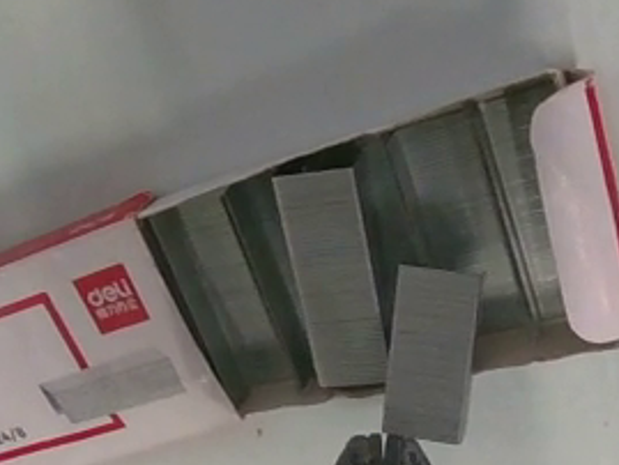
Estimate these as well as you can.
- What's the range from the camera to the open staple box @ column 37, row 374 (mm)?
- I'd say 154 mm.
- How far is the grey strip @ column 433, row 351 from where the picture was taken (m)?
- Approximately 0.135 m.
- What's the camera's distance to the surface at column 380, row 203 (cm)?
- Approximately 13.5 cm.
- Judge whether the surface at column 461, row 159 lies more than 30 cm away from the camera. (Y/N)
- N
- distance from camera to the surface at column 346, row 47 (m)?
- I'd say 0.133 m.
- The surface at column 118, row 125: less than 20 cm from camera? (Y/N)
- Y
